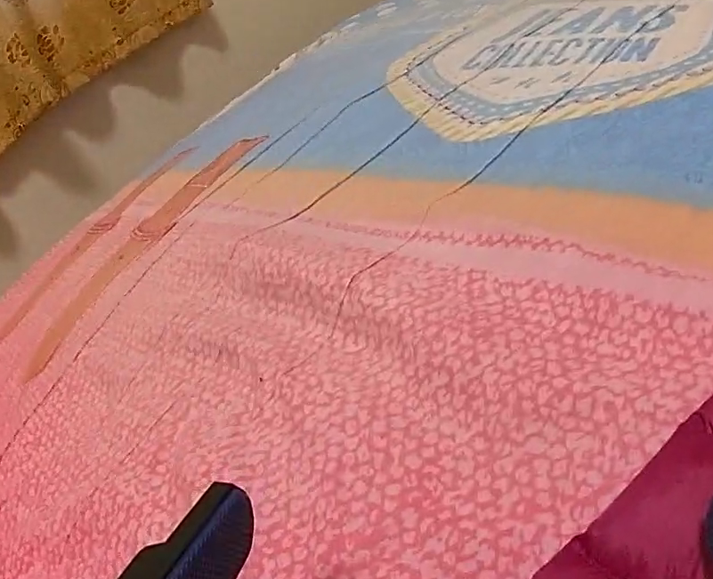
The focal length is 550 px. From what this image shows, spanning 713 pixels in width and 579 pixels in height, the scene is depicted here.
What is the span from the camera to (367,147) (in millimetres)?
350

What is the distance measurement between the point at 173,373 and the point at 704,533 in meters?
0.229

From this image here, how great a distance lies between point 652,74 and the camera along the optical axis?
288 millimetres

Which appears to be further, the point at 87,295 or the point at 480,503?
the point at 87,295

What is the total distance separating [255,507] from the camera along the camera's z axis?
0.176 meters

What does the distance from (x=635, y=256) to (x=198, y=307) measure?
8.46 inches

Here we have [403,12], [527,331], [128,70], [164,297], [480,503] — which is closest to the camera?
[480,503]

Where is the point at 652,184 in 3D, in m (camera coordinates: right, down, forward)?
(0.127, -0.048, 0.213)

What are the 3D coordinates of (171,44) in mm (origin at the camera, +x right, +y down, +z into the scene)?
(-499, -623, 1262)

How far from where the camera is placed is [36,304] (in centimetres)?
42.4

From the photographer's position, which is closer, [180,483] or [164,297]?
[180,483]

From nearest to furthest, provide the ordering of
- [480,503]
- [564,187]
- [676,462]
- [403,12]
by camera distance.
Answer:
[676,462] < [480,503] < [564,187] < [403,12]

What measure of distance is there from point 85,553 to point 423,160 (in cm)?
26.3

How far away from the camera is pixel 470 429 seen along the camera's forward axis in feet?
0.541

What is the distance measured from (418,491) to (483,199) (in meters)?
0.148

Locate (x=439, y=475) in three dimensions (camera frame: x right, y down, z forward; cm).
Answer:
(2.4, 5.6, 15.7)

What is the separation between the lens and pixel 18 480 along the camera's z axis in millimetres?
256

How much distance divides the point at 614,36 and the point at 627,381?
32.3cm

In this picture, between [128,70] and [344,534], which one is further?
[128,70]

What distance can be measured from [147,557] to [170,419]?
0.154m

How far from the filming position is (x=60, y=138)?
3.626ft

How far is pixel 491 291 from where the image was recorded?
205 millimetres

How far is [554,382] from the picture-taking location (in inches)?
6.43
